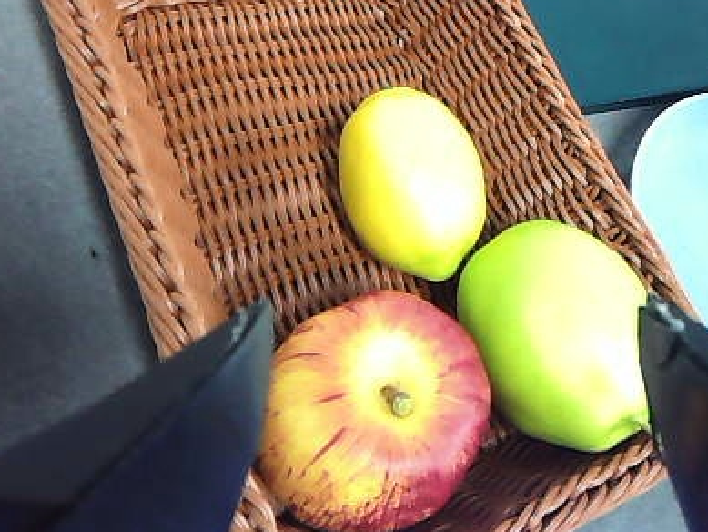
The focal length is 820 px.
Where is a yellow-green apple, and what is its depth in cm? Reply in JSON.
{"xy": [557, 334], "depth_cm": 27.9}
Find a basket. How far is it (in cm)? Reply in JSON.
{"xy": [119, 86], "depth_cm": 28.0}
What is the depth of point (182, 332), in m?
0.25
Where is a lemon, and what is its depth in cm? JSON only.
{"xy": [412, 181], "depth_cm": 30.5}
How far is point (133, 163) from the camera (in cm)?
26.7
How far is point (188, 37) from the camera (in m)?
0.36
